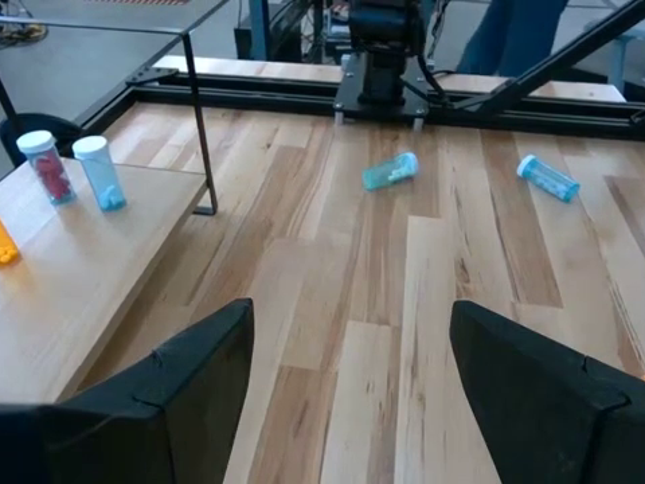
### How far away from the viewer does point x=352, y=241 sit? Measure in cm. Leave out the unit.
42.0

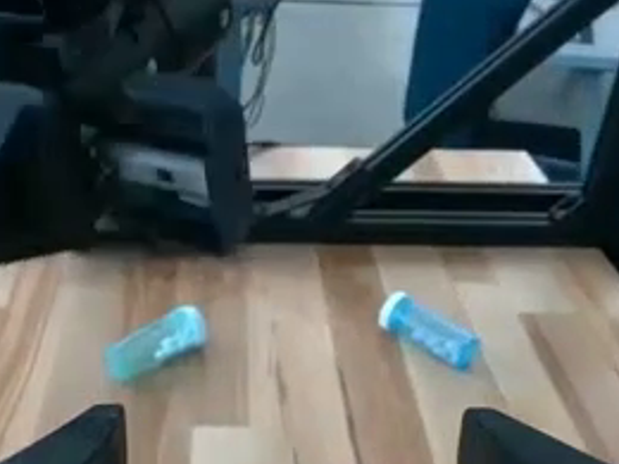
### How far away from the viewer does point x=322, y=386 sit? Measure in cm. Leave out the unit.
46.2

